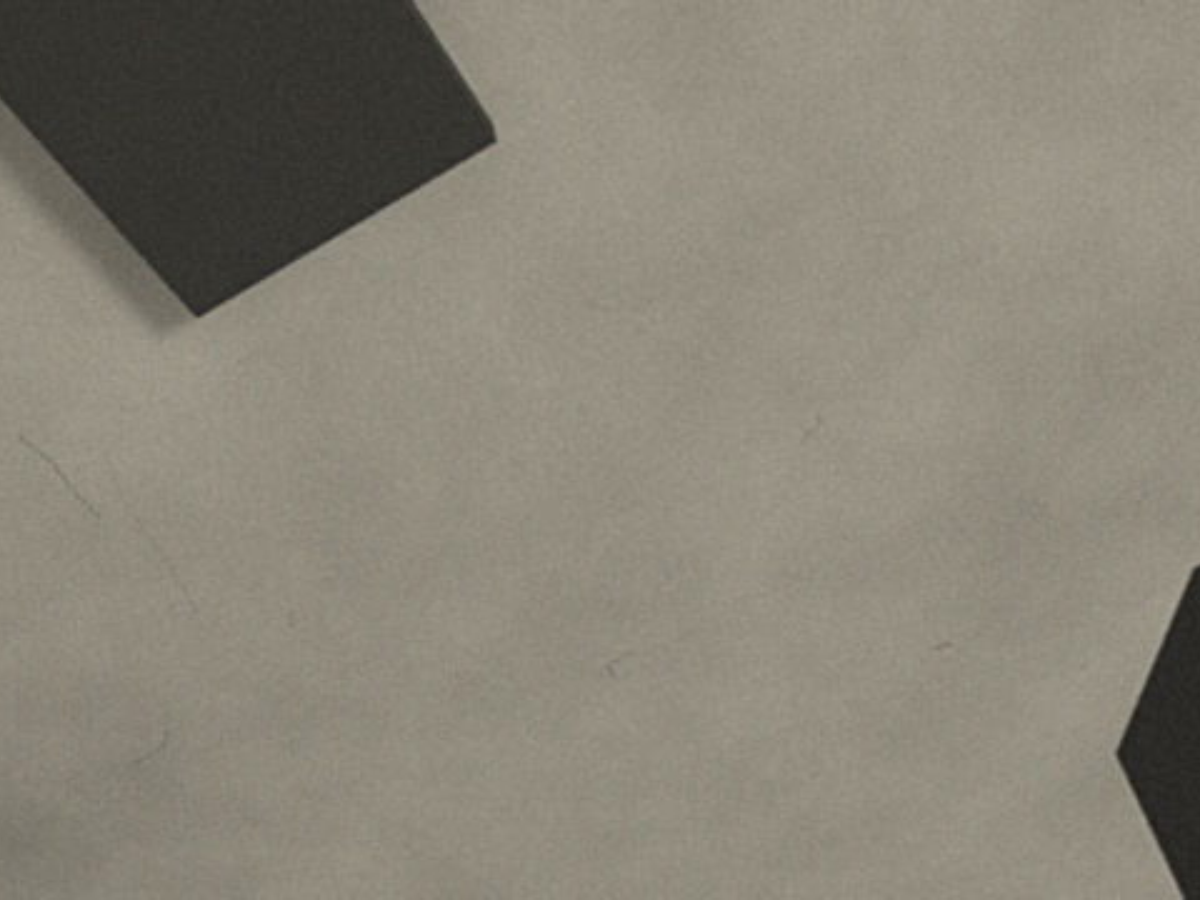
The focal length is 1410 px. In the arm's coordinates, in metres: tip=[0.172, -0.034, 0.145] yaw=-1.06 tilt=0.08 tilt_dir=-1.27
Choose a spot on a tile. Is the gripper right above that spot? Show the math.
Tile: pixel (228, 118)
Going straight down, the gripper lands at: (380, 120)
Gap right in the image ≈ -0.018 m
Gap up in the image ≈ 0.001 m
Image right, in the arm's axes = (cos(yaw), sin(yaw)) = (cos(-1.06), sin(-1.06)) = (0.489, -0.872)
Image up, in the arm's axes = (-sin(yaw), cos(yaw)) = (0.872, 0.489)
Move = gap right * image right + gap up * image up = -0.018 * (0.489, -0.872) + 0.001 * (0.872, 0.489) = (-0.008, 0.016) m
Goal = tip + move = (0.172, -0.034) + (-0.008, 0.016) = (0.164, -0.018) m
Length of the move = sqrt((-0.008)^2 + 0.016^2) = 0.018 m
Lined up (within 0.02 m)? 0.018 < 0.02, so yes
